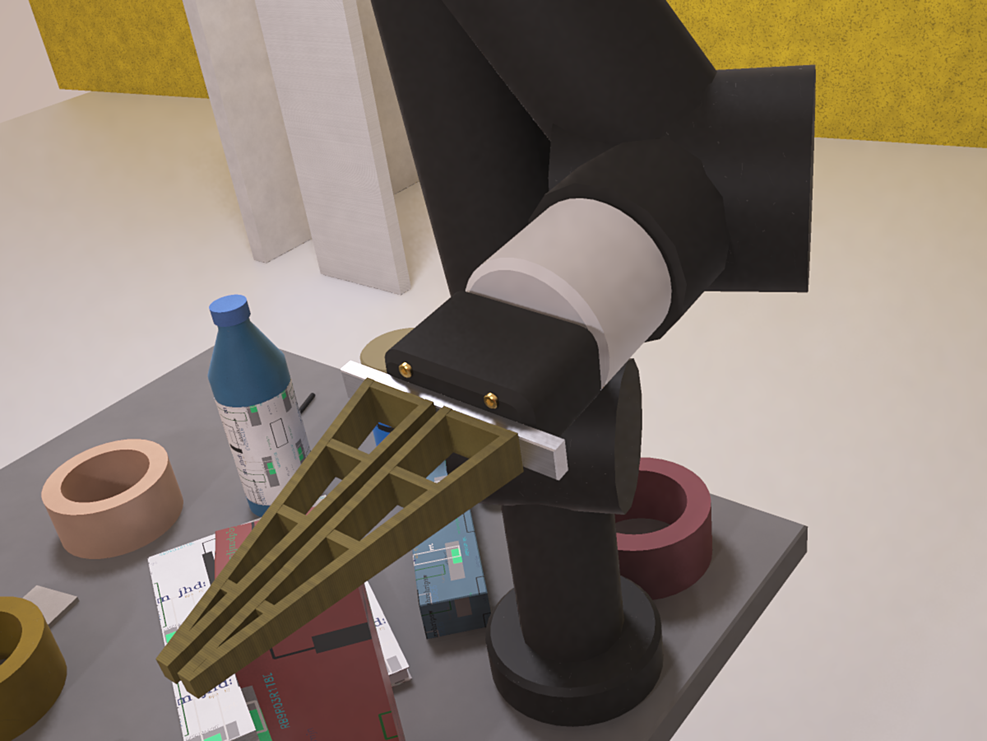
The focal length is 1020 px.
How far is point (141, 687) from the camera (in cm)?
73.4
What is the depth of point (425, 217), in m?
3.156
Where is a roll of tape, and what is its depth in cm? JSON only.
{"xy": [118, 514], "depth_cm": 85.0}
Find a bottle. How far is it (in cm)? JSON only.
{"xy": [255, 403], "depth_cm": 82.4}
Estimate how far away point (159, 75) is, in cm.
487.8
